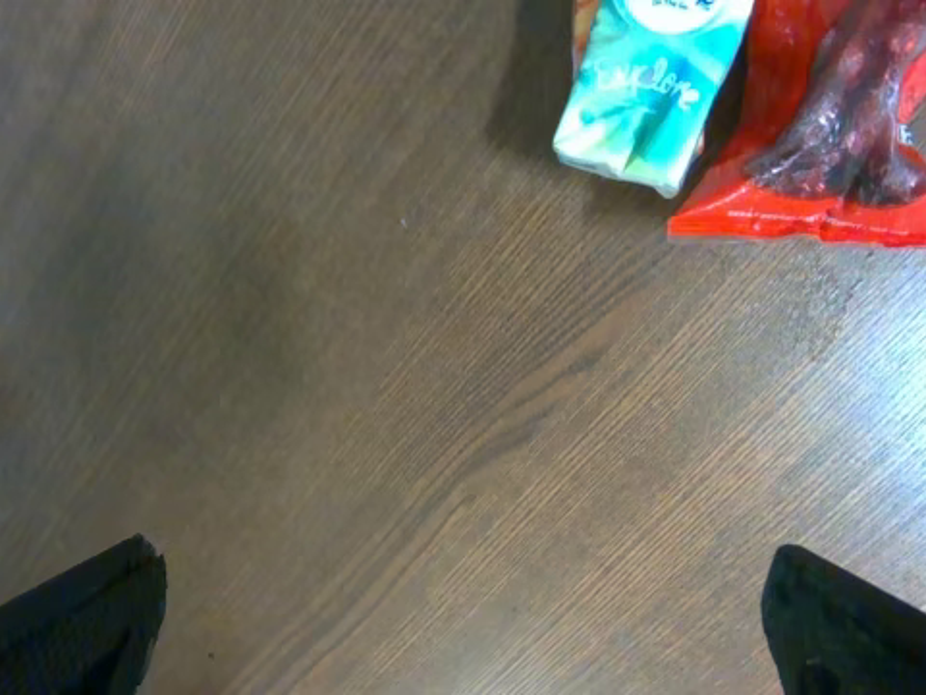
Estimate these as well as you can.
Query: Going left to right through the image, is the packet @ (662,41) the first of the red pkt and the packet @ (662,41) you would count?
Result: Yes
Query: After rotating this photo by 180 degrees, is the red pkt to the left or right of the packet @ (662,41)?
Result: Left
